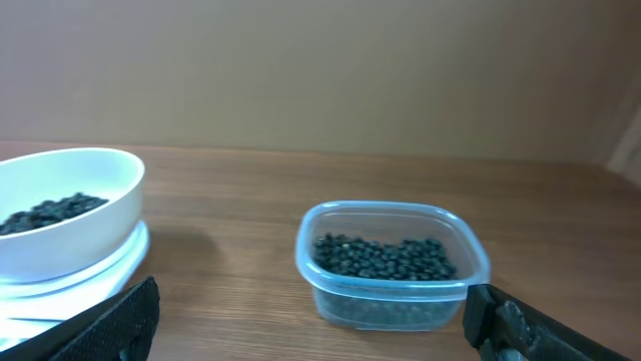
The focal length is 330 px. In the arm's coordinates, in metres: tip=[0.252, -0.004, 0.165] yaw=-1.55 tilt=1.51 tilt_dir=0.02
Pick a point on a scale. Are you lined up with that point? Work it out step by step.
Scale: pixel (38, 304)
Where the gripper would land if lowered vertically: below the picture
Offset right in the picture ≈ -0.232 m
Offset up in the picture ≈ 0.123 m
Picture right, in the arm's axes = (cos(yaw), sin(yaw)) = (cos(-1.55), sin(-1.55)) = (0.021, -1.000)
Picture up, in the arm's axes = (-sin(yaw), cos(yaw)) = (1.000, 0.021)
Move = offset right * picture right + offset up * picture up = -0.232 * (0.021, -1.000) + 0.123 * (1.000, 0.021) = (0.118, 0.235) m
New position = tip + move = (0.252, -0.004) + (0.118, 0.235) = (0.370, 0.231) m
Distance to move = sqrt(0.118^2 + 0.235^2) = 0.263 m
Lined up (within 0.02 m)? 0.263 >= 0.02, so no
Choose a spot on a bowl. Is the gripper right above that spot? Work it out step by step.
Bowl: pixel (364, 304)
Where the gripper would land if lowered vertically: below the picture
Offset right in the picture ≈ 0.041 m
Offset up in the picture ≈ 0.113 m
Picture right, in the arm's axes = (cos(yaw), sin(yaw)) = (cos(-1.55), sin(-1.55)) = (0.021, -1.000)
Picture up, in the arm's axes = (-sin(yaw), cos(yaw)) = (1.000, 0.021)
Move = offset right * picture right + offset up * picture up = 0.041 * (0.021, -1.000) + 0.113 * (1.000, 0.021) = (0.114, -0.039) m
New position = tip + move = (0.252, -0.004) + (0.114, -0.039) = (0.366, -0.043) m
Distance to move = sqrt(0.114^2 + (-0.039)^2) = 0.120 m
Lined up (within 0.02 m)? 0.120 >= 0.02, so no
